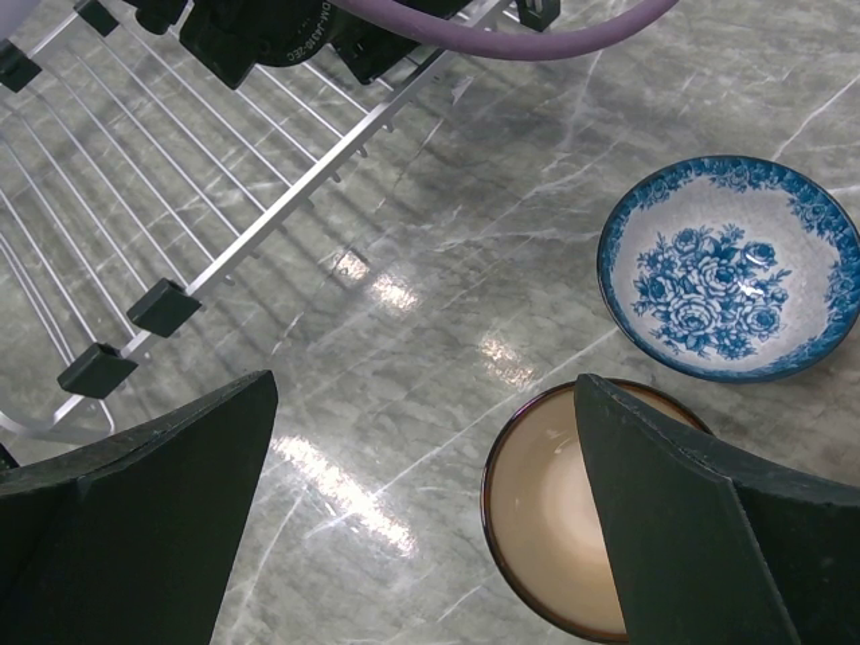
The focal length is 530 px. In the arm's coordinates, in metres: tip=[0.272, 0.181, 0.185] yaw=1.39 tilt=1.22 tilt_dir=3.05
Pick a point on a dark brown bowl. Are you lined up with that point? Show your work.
Dark brown bowl: at (556, 618)
Where the gripper would land if lowered vertically: (493, 435)
Gap right in the picture: about 0.025 m
Gap up in the picture: about -0.079 m
Picture right, in the arm's axes = (cos(yaw), sin(yaw)) = (cos(1.39), sin(1.39)) = (0.180, 0.984)
Picture up, in the arm's axes = (-sin(yaw), cos(yaw)) = (-0.984, 0.180)
Move = gap right * picture right + gap up * picture up = 0.025 * (0.180, 0.984) + (-0.079) * (-0.984, 0.180) = (0.082, 0.010) m
New position = tip + move = (0.272, 0.181) + (0.082, 0.010) = (0.354, 0.191) m
Distance to move = sqrt(0.082^2 + 0.010^2) = 0.083 m
Lined up (within 0.02 m)? 0.083 >= 0.02, so no
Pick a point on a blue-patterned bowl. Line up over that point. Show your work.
Blue-patterned bowl: at (730, 254)
Where the gripper would land if lowered vertically: (493, 435)
Gap right in the picture: about 0.131 m
Gap up in the picture: about 0.101 m
Picture right, in the arm's axes = (cos(yaw), sin(yaw)) = (cos(1.39), sin(1.39)) = (0.180, 0.984)
Picture up, in the arm's axes = (-sin(yaw), cos(yaw)) = (-0.984, 0.180)
Move = gap right * picture right + gap up * picture up = 0.131 * (0.180, 0.984) + 0.101 * (-0.984, 0.180) = (-0.076, 0.147) m
New position = tip + move = (0.272, 0.181) + (-0.076, 0.147) = (0.196, 0.328) m
Distance to move = sqrt((-0.076)^2 + 0.147^2) = 0.165 m
Already lined up (within 0.02 m)? 0.165 >= 0.02, so no
